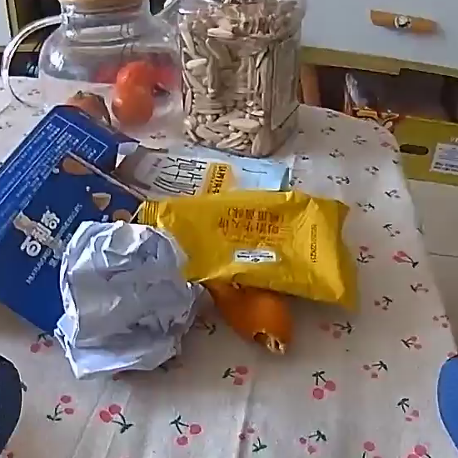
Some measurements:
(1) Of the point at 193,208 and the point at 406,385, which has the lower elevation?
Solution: It's the point at 406,385.
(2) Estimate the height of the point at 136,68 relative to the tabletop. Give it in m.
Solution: Its height is 0.060 m.
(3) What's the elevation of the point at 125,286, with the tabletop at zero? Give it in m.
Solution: Its height is 0.050 m.
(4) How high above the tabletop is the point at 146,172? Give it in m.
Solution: It's 0.029 m up.
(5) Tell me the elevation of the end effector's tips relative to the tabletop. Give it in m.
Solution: I'd estimate 0.118 m.
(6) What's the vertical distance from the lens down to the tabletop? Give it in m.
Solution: The camera is at 0.226 m.
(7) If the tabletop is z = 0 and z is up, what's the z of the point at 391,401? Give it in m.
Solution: Its height is 0.000 m.
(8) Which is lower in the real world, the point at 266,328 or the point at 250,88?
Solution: The point at 266,328 is lower.
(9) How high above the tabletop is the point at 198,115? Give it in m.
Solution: Its height is 0.030 m.
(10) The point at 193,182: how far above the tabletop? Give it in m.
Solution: Its height is 0.027 m.
